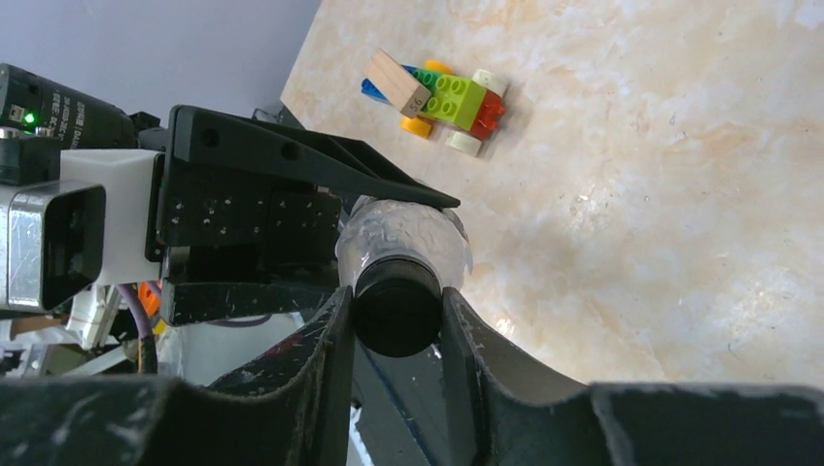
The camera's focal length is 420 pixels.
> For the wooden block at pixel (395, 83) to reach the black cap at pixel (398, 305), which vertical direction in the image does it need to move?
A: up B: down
B
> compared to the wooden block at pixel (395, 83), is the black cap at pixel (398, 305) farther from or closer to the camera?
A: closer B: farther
A
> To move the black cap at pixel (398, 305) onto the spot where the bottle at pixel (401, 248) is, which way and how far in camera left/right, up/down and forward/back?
right: 0.0 centimetres, up: 1.7 centimetres and forward: 2.9 centimetres
